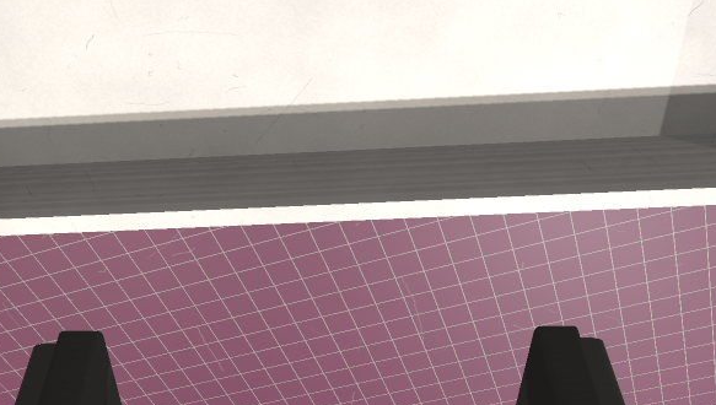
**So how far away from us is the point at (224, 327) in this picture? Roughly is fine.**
about 0.31 meters

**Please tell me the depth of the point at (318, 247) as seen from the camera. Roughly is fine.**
about 0.28 meters

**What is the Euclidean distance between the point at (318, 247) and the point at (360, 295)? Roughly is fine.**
about 0.03 meters

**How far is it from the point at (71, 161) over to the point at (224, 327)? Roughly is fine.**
about 0.09 meters

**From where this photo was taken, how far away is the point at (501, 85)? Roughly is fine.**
about 0.24 meters

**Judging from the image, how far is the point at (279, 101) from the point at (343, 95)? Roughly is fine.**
about 0.02 meters

